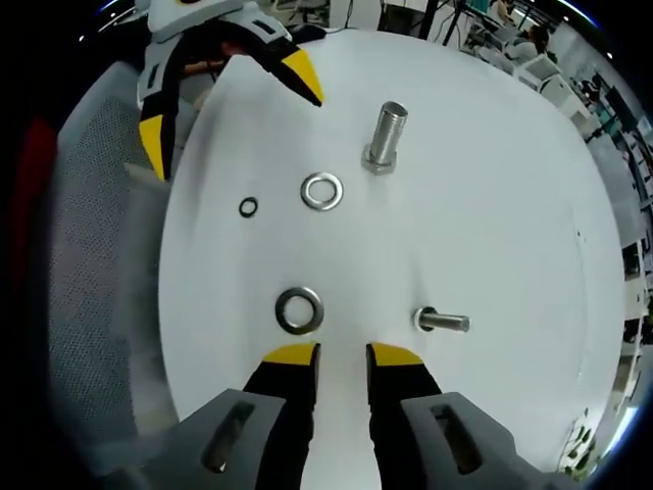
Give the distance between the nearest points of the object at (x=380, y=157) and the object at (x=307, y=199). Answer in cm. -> 2.4 cm.
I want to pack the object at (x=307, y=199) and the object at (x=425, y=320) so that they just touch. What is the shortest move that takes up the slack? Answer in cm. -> 10.3 cm.
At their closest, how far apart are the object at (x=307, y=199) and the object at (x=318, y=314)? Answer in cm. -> 6.0 cm.
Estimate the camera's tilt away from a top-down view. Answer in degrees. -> 14°.
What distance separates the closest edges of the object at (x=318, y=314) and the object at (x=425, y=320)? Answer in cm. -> 6.7 cm.
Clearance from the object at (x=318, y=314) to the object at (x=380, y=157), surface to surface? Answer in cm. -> 10.7 cm.
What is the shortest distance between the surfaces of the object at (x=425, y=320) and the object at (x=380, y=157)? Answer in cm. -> 11.3 cm.
